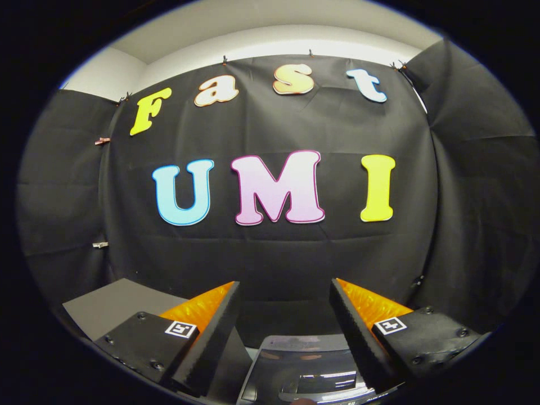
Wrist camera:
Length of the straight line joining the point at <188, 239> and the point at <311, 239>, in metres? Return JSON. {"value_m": 0.566}
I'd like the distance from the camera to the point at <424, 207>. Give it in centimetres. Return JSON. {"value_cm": 67.2}
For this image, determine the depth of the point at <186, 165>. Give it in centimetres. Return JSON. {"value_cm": 78.3}
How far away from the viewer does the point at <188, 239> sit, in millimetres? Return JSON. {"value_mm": 799}
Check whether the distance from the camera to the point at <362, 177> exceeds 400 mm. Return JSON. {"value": true}
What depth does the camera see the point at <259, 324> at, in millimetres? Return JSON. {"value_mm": 790}
